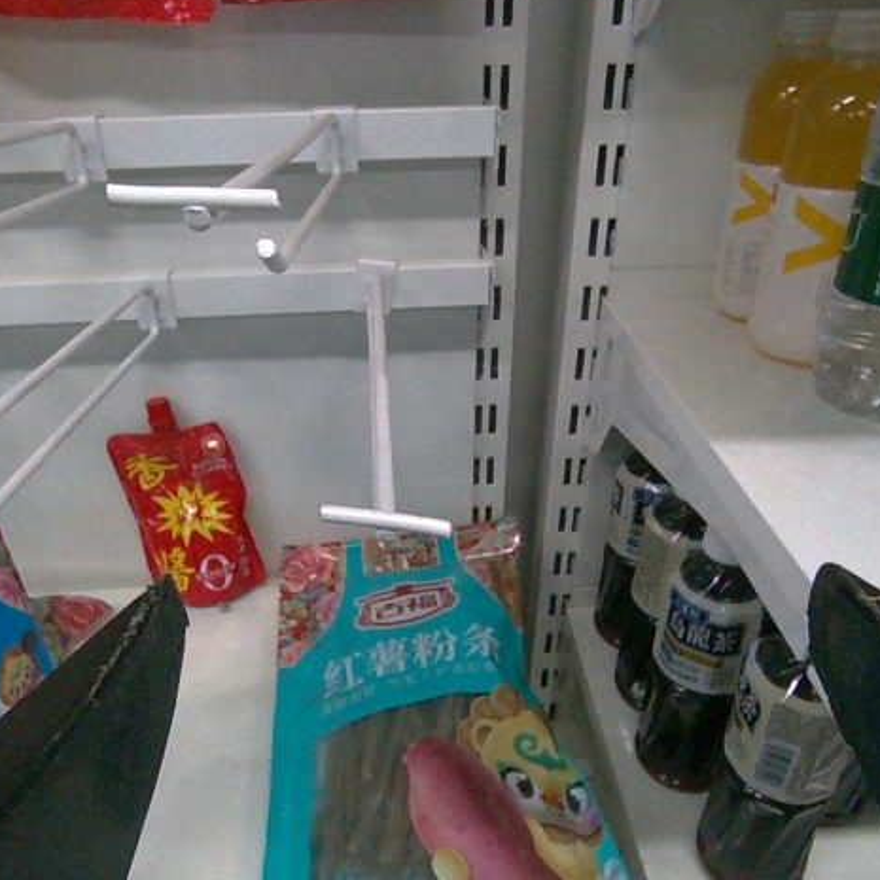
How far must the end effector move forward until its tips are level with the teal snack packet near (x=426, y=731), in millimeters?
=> 230
